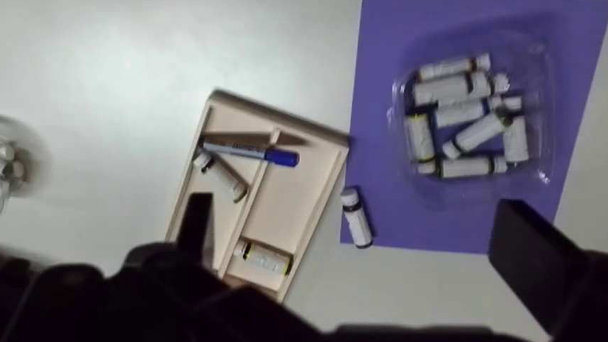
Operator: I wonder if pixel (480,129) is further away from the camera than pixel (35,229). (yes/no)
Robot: no
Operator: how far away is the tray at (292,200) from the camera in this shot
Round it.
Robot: Close to 68 centimetres.
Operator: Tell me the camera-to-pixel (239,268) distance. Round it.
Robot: I'd say 72 centimetres.
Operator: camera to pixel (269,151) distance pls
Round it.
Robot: 61 centimetres from the camera.
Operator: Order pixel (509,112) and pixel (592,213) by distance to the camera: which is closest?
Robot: Pixel (509,112), by the look of it.
